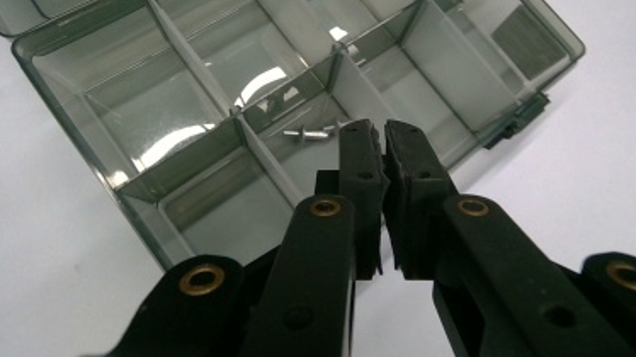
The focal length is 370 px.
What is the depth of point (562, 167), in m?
0.201
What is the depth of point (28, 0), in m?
0.152
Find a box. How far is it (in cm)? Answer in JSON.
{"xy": [376, 45], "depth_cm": 17.4}
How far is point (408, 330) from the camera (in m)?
0.165
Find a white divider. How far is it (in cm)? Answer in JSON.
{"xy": [284, 2], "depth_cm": 16.5}
